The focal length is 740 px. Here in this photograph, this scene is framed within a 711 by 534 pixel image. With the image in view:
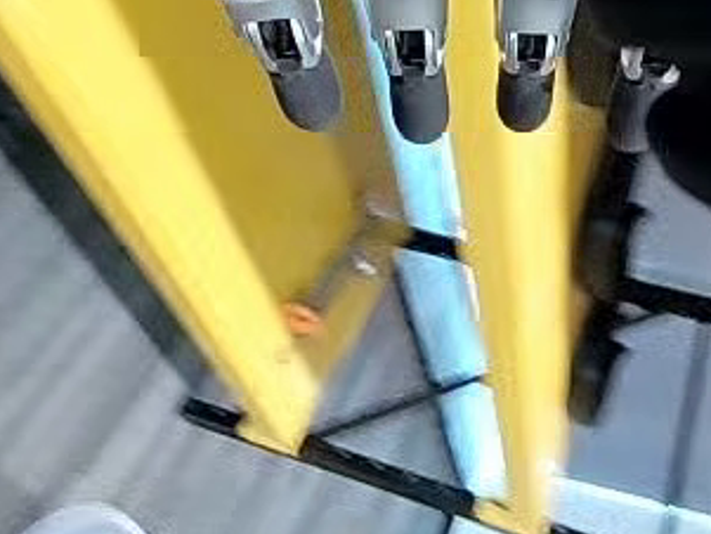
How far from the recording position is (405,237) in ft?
4.010

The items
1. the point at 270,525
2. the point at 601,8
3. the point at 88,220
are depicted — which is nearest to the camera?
the point at 601,8

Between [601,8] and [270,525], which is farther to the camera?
[270,525]

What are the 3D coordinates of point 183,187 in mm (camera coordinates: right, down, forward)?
(-160, -74, 738)

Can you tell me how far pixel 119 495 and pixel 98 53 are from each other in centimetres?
60.7

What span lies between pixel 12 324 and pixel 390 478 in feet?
1.566

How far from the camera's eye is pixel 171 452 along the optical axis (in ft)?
3.541

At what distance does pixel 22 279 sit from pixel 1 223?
0.066 metres

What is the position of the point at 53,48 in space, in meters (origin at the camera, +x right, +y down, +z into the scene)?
(-0.220, -0.161, 0.594)

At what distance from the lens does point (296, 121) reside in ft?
0.617

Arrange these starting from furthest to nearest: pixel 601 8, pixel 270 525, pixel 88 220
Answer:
pixel 270 525
pixel 88 220
pixel 601 8

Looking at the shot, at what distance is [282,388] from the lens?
969 millimetres

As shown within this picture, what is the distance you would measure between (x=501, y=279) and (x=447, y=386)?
2.065 feet

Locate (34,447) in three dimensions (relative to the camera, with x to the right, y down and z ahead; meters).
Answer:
(-0.349, 0.202, 0.875)

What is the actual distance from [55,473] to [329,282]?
0.396m

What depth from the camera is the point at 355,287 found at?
3.597ft

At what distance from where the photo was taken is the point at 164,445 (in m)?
1.062

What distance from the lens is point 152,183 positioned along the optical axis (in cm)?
70.3

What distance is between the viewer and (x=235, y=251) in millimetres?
829

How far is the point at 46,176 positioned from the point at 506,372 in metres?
0.520

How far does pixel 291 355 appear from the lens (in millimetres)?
971
